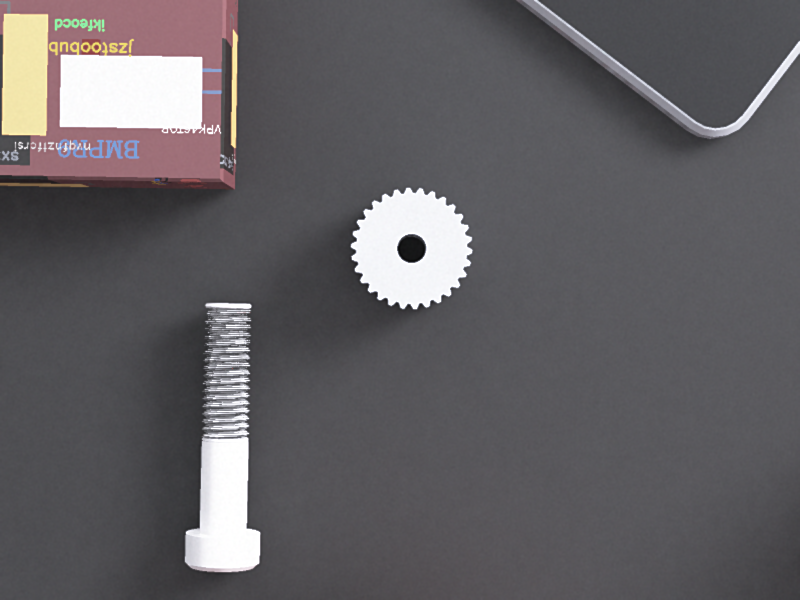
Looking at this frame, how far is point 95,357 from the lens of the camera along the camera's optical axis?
415mm

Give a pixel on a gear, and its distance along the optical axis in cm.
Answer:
(417, 224), 39.4 cm

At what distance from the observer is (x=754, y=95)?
1.334 ft

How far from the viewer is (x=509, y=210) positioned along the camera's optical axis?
41.5 centimetres

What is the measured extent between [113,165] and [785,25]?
0.563 feet

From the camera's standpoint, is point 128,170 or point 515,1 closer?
point 128,170

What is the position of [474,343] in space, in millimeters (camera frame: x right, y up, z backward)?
(19, -11, -415)

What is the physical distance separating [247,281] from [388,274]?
4.2 centimetres

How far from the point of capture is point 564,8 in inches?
16.01

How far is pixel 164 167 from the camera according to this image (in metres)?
0.39

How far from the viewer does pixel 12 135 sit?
0.39 m

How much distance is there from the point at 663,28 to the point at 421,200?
7.7 cm

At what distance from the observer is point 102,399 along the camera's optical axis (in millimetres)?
415

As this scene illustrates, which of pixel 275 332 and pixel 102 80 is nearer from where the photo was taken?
pixel 102 80

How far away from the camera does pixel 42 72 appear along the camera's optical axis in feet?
1.27

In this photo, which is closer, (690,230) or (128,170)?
(128,170)

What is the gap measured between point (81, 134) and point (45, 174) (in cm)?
1.3

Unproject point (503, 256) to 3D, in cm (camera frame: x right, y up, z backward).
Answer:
(2.7, 1.1, -41.5)
